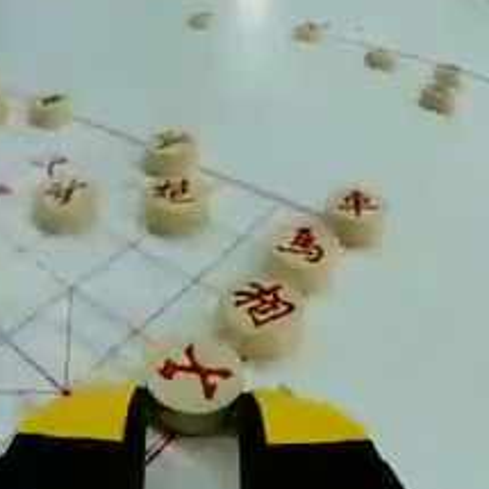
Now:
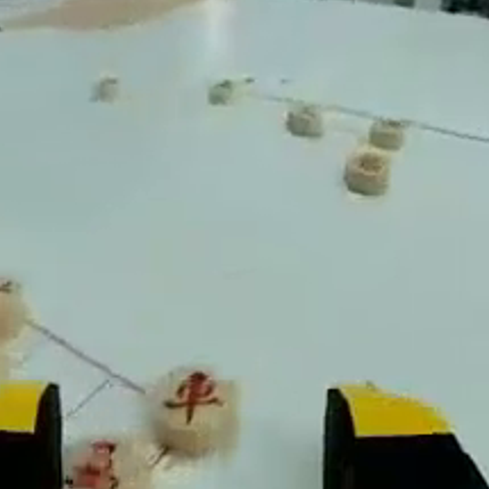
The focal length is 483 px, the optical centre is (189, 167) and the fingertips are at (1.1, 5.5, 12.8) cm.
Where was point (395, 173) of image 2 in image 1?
[458, 105]
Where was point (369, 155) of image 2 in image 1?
[440, 86]
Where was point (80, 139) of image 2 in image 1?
[162, 63]
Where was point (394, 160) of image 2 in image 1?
[457, 96]
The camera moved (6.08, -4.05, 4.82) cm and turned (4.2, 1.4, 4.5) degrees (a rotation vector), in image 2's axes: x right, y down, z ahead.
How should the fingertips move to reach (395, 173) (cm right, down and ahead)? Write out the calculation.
Same point in image 1: (458, 105)
Lens distortion: too large to triangulate
Estimated depth ≈ 26.6 cm
Right of the camera ≈ 12.1 cm
Down from the camera ≈ 0.3 cm
From the fingertips = (right, down, depth) - fingertips = (12.1, 0.3, 26.6) - (1.1, 5.5, 12.8) = (11.0, -5.2, 13.8) cm
Between the fingers? no
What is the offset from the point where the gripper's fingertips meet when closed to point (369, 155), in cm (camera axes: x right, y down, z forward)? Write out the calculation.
Same point in image 1: (440, 86)
Lens distortion: too large to triangulate
Estimated depth ≈ 26.0 cm
Right of the camera ≈ 10.2 cm
Down from the camera ≈ -0.7 cm
From the fingertips = (right, down, depth) - fingertips = (10.2, -0.7, 26.0) - (1.1, 5.5, 12.8) = (9.1, -6.2, 13.2) cm
Between the fingers? no
